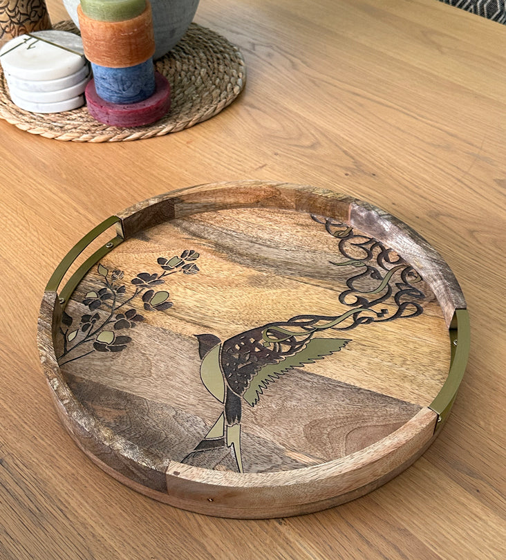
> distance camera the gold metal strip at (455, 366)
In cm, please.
about 87.1 centimeters
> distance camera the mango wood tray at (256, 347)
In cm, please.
about 91.2 centimeters
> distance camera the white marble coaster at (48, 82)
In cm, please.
about 122.2 centimeters
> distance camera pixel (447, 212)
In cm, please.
about 111.6 centimeters
